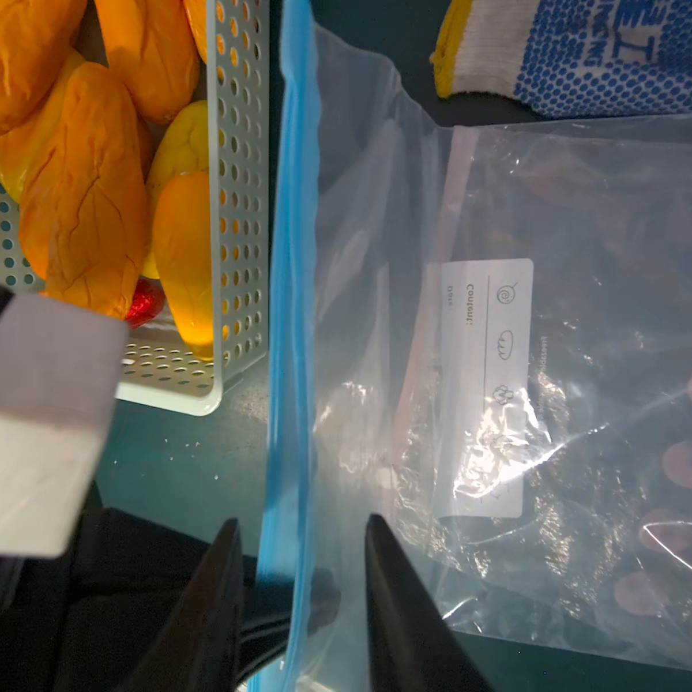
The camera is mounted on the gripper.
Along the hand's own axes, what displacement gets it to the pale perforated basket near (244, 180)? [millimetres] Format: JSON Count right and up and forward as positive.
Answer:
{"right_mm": -33, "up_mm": 55, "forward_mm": 184}
